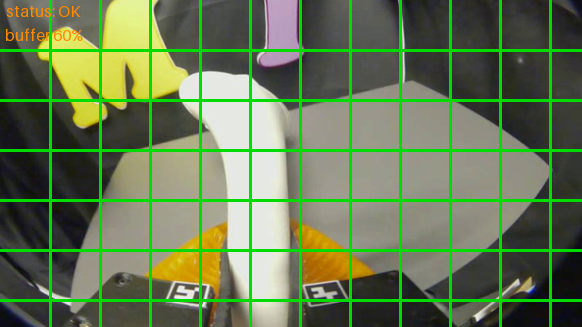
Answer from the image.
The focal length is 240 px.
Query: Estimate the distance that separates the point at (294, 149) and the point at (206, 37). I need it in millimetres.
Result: 413
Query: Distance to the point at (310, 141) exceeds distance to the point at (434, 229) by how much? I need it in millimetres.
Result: 128
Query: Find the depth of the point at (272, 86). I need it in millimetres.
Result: 631
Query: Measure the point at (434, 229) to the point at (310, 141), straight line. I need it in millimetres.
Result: 191
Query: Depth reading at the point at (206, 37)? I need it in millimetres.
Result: 461
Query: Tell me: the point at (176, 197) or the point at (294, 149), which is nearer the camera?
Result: point at (176, 197)
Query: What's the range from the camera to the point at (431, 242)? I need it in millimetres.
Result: 162
